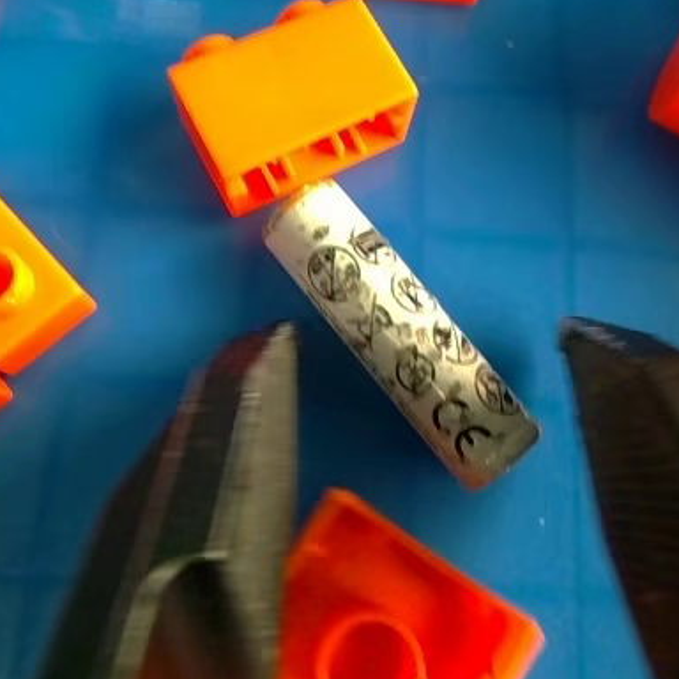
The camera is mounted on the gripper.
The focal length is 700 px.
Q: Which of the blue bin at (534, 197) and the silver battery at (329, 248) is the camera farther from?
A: The blue bin is the farther one.
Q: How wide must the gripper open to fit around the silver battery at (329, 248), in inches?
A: 0.6 in, roughly.
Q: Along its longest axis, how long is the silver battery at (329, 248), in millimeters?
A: Best guess, 51 mm.
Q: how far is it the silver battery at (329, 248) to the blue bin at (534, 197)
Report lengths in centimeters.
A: Looks like 4.2 cm.
